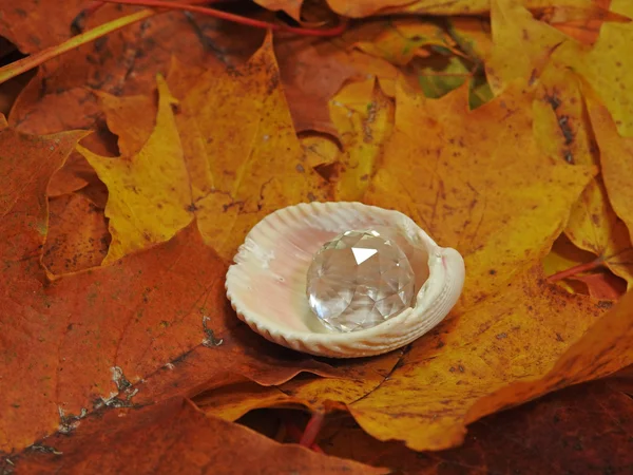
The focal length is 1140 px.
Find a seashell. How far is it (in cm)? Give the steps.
Location: (291, 260)
Edges: (228, 274), (462, 285)
Span in pixels = sqrt((462 - 228)^2 + (285 - 274)^2) = 234 px
Physical span ≈ 5.5 cm
Depth = focal length * physical span / span in pixels = 1140 * 5.5 / 234 = 26.8 cm
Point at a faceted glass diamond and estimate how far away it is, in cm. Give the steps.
Location: (360, 281)
Edges: (309, 303), (407, 259)
Span in pixels = sqrt((407 - 309)^2 + (303 - 259)^2) = 107 px
Physical span ≈ 2.5 cm
Depth = focal length * physical span / span in pixels = 1140 * 2.5 / 107 = 26.6 cm
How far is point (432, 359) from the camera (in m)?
0.26
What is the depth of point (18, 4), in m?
0.32
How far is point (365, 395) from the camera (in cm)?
24.5
